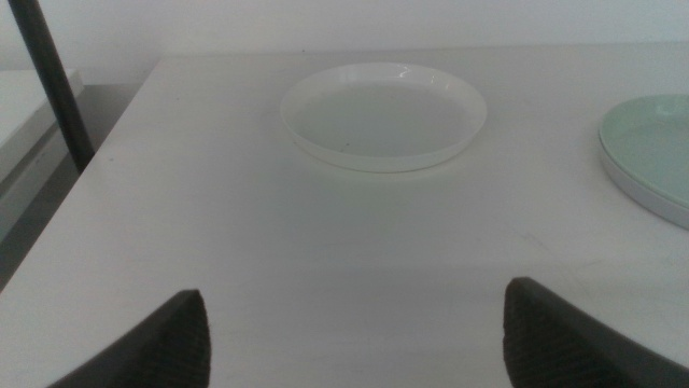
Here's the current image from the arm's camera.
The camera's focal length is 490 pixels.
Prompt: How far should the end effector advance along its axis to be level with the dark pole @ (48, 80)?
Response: I'd say 28.4 cm.

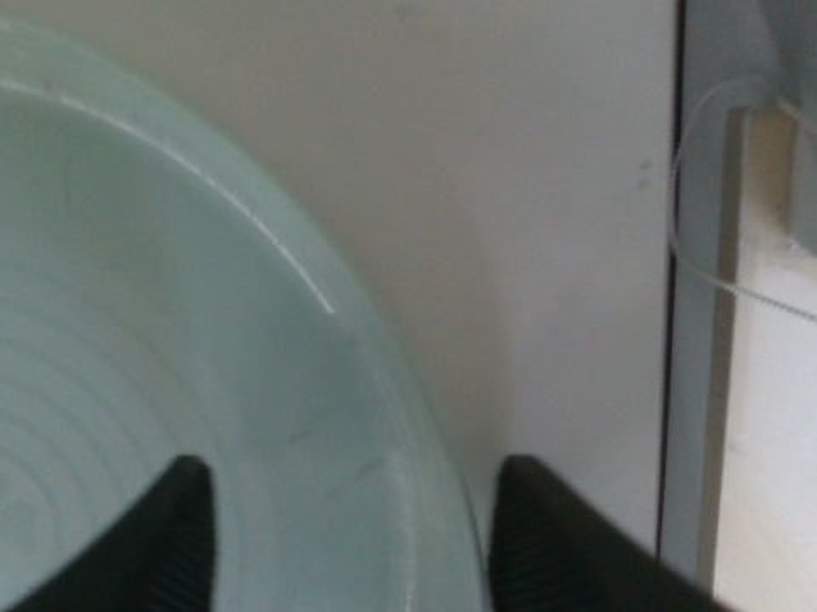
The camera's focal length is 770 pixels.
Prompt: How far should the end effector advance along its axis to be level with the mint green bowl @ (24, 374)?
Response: I'd say 4.3 cm.

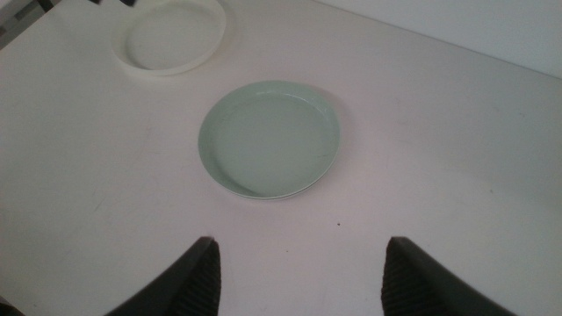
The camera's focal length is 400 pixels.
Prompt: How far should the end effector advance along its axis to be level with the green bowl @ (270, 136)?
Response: I'd say 40.9 cm.

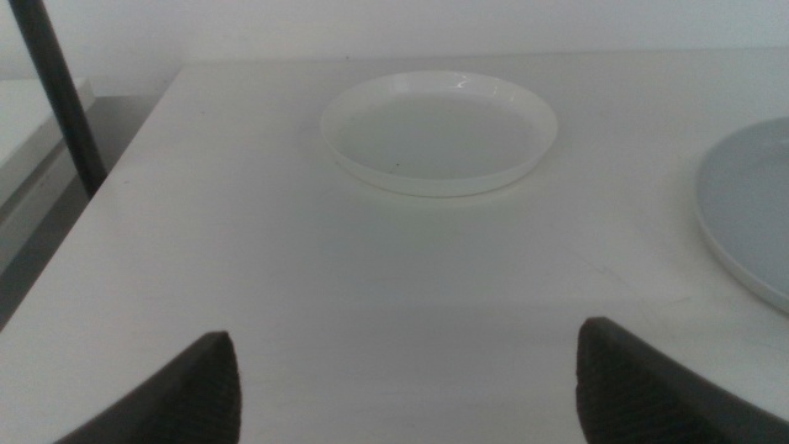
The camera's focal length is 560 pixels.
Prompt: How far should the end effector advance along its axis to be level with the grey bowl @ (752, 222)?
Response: I'd say 22.9 cm.

